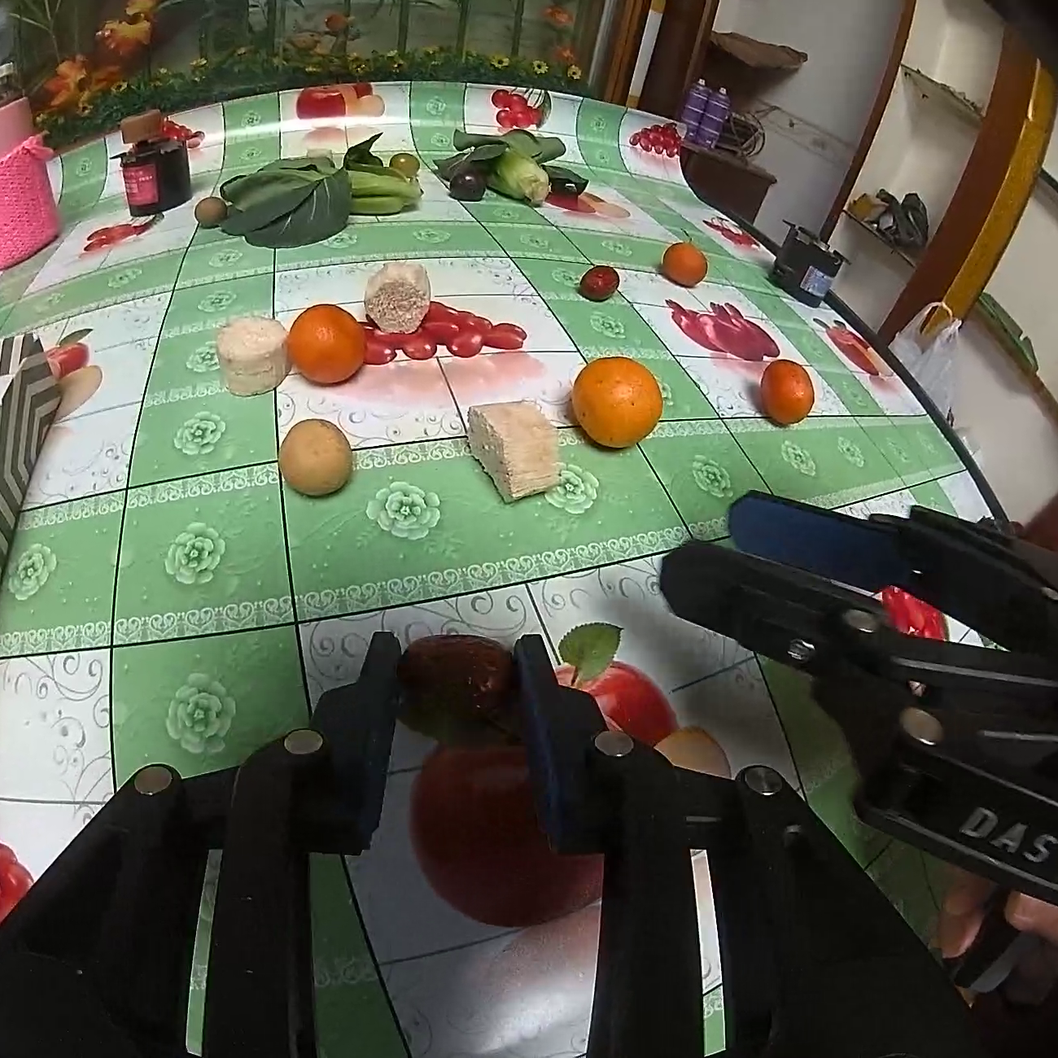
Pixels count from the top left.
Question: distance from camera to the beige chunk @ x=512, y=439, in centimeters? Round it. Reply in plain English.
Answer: Seen from the camera, the beige chunk @ x=512, y=439 lies at a depth of 15 cm.

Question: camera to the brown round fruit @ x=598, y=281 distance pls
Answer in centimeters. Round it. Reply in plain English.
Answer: The distance between the camera and the brown round fruit @ x=598, y=281 comes out to 24 cm.

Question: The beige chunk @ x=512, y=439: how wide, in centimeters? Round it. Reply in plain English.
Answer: The beige chunk @ x=512, y=439 is approximately 3 cm in width.

